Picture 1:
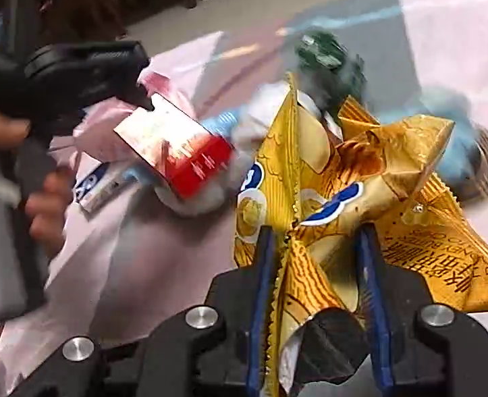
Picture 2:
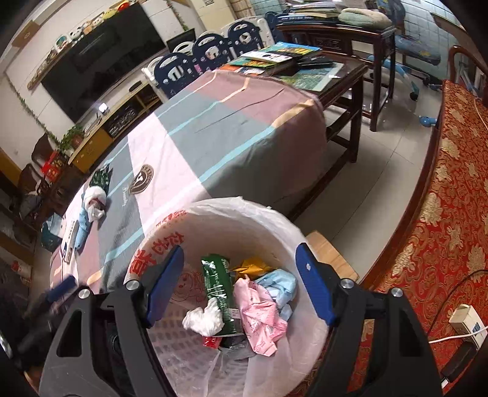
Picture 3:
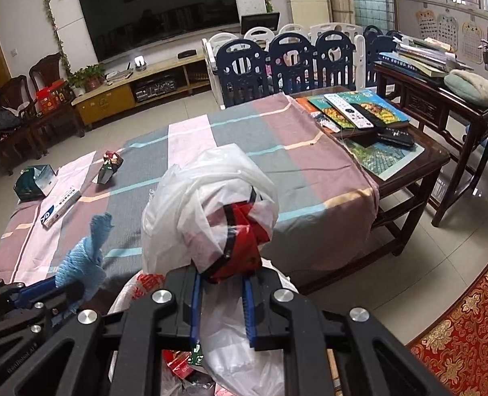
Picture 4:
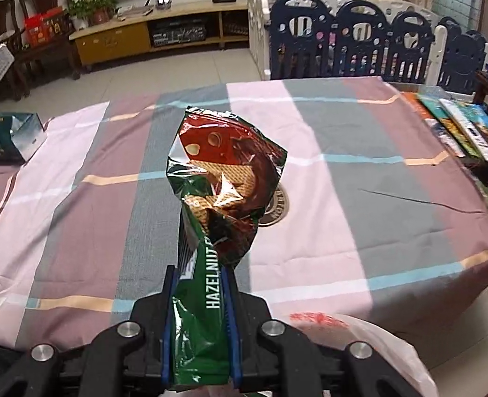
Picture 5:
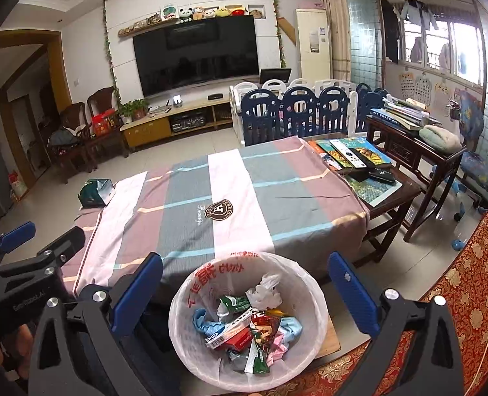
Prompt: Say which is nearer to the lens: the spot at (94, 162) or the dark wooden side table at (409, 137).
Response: The dark wooden side table at (409, 137)

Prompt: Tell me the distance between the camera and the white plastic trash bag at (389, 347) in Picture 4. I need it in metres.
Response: 0.228 m

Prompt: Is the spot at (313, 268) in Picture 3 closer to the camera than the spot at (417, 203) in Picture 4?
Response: No

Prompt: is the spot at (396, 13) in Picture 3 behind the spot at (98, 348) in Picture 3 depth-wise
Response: Yes

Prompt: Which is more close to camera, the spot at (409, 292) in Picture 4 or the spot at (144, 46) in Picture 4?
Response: The spot at (409, 292) in Picture 4

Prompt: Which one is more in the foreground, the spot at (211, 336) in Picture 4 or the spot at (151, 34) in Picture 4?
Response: The spot at (211, 336) in Picture 4

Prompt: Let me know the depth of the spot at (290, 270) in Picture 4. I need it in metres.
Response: 0.306 m

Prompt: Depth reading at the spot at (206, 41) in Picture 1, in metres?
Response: 0.612 m

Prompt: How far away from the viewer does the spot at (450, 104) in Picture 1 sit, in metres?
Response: 0.249 m

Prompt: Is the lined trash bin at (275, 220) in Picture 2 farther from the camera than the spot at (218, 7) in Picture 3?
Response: No

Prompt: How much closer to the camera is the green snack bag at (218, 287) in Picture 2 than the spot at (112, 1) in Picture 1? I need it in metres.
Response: 2.151 m

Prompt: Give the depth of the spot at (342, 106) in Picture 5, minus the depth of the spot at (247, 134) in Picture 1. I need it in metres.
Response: 1.372 m

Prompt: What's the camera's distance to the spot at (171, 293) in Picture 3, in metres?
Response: 0.078 m

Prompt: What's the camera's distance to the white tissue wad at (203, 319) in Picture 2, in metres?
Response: 0.226 m

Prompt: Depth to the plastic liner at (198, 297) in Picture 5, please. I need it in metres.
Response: 0.380 m

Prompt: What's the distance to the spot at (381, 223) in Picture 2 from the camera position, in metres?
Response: 0.551 m

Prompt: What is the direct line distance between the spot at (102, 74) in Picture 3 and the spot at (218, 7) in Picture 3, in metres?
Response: 1.486 m

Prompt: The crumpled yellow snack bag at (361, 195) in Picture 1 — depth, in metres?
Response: 0.113 m

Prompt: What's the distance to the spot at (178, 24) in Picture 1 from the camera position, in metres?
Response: 2.216 m

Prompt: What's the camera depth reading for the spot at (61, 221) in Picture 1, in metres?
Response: 0.200 m

